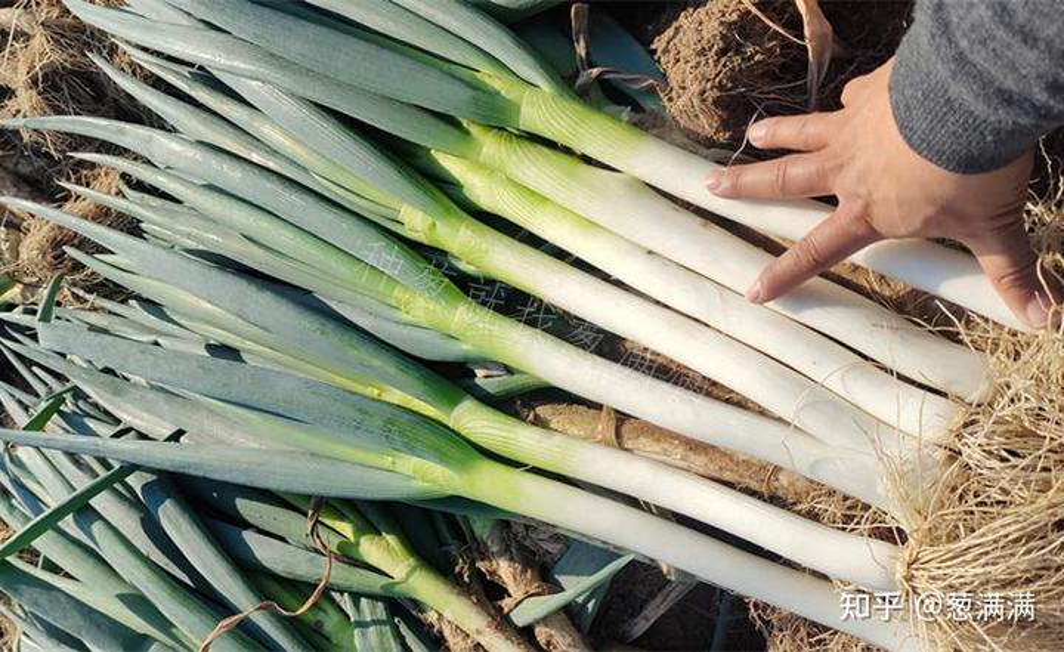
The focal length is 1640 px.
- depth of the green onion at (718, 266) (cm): 91
